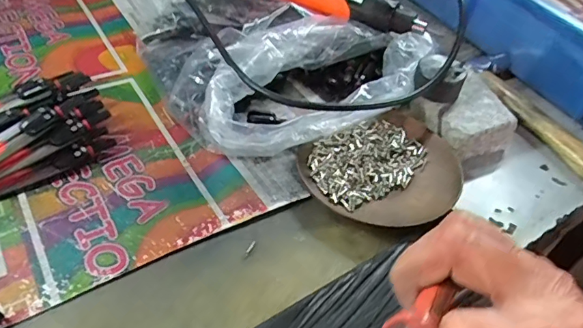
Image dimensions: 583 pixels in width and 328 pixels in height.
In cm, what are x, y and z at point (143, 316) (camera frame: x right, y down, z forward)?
(-8.0, 8.2, 26.0)

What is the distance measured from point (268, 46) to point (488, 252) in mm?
241

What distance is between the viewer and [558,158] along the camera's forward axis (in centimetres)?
38.3

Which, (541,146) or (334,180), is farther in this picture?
(541,146)

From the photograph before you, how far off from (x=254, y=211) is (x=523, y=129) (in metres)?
0.245

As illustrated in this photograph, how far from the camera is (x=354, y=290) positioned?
0.277 metres

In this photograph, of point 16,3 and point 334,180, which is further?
point 16,3

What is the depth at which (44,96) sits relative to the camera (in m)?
0.328

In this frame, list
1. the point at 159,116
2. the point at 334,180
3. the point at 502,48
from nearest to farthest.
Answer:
1. the point at 334,180
2. the point at 159,116
3. the point at 502,48

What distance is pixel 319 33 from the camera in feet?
1.333

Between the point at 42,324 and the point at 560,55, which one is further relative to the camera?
the point at 560,55

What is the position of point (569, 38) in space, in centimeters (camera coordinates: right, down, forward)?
(23.2, -10.4, 40.2)

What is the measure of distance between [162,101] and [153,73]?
0.111 feet

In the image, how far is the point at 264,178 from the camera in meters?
0.339

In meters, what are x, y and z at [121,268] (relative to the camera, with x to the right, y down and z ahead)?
(-0.099, 0.060, 0.280)

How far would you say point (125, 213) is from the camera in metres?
0.310

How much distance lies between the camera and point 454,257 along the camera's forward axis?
0.621 feet

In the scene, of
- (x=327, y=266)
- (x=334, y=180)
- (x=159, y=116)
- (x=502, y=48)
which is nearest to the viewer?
(x=327, y=266)

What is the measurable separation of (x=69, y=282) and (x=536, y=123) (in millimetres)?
372

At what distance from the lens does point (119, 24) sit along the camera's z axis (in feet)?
1.525

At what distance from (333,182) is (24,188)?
0.667ft

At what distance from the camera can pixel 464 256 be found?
0.618 ft

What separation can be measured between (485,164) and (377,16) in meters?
0.154
